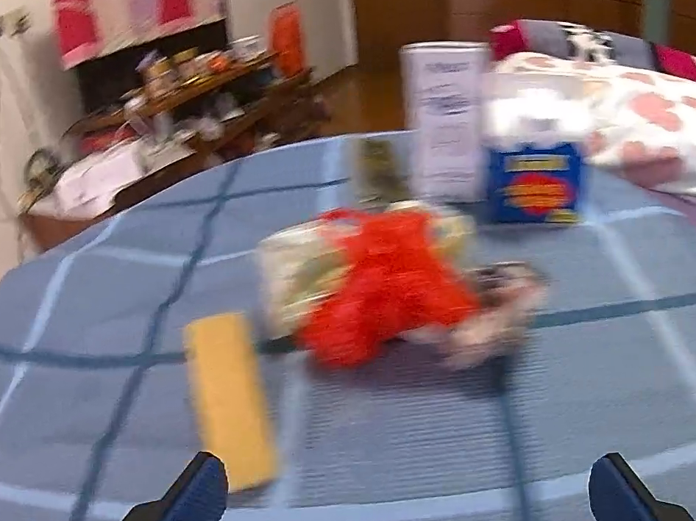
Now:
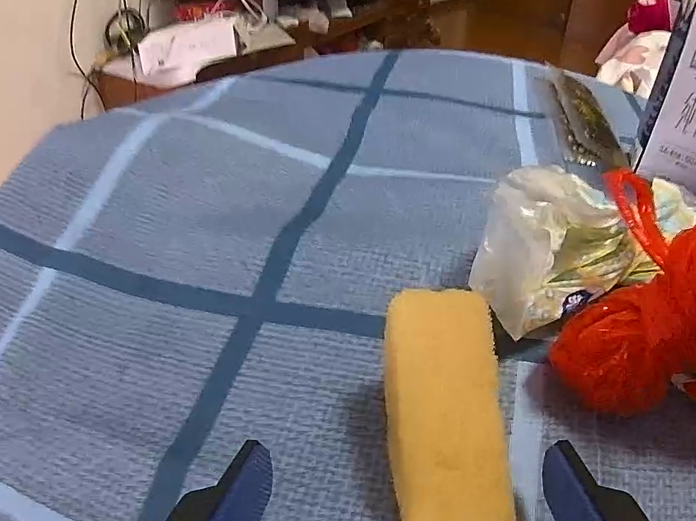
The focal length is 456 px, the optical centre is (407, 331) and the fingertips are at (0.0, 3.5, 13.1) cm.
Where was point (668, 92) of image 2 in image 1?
[420, 129]
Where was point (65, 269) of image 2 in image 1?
[30, 361]
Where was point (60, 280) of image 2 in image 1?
[28, 368]
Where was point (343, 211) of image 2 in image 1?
[198, 289]
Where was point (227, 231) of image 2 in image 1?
[125, 318]
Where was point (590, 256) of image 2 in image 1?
[336, 272]
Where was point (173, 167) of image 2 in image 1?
[87, 285]
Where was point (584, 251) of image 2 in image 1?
[330, 270]
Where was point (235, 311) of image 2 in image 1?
[132, 364]
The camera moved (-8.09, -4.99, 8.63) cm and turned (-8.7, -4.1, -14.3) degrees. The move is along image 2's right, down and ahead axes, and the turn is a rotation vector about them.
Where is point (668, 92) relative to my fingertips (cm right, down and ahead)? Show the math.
Same point in image 1: (420, 129)
Lens distortion: too large to triangulate
Depth ≈ 20.8 cm
Right of the camera ≈ 15.4 cm
Down from the camera ≈ -14.1 cm
Offset = (right, down, depth) − fingertips = (15.4, -14.1, 20.8) − (0.0, 3.5, 13.1) = (15.4, -17.6, 7.7) cm
Would the fingertips close on that exact spot? no
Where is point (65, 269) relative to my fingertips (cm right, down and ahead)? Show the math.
Same point in image 1: (30, 361)
Lens distortion: too large to triangulate
Depth ≈ 16.0 cm
Right of the camera ≈ -15.4 cm
Down from the camera ≈ -2.8 cm
Offset = (right, down, depth) − fingertips = (-15.4, -2.8, 16.0) − (0.0, 3.5, 13.1) = (-15.4, -6.3, 2.9) cm
Would the fingertips close on that exact spot? no
